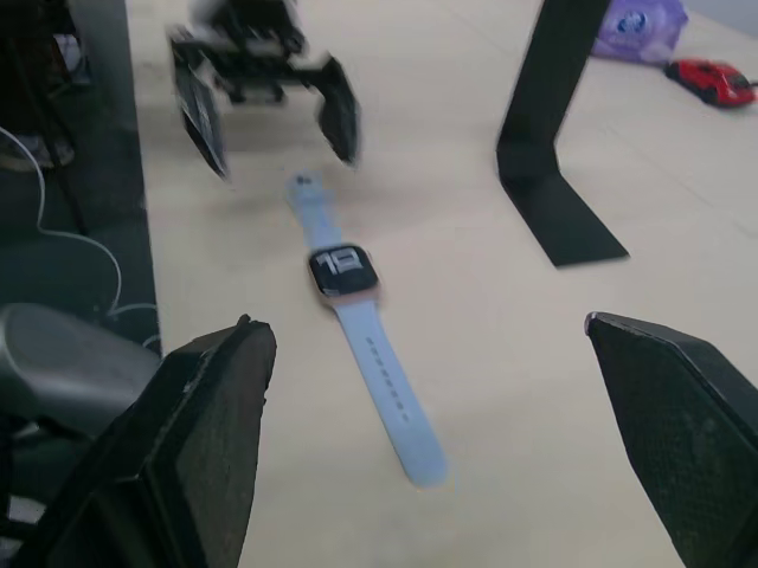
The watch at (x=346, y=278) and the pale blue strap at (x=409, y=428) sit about three inches from each other.
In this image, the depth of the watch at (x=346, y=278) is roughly ten inches.
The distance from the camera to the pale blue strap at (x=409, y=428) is eight inches.
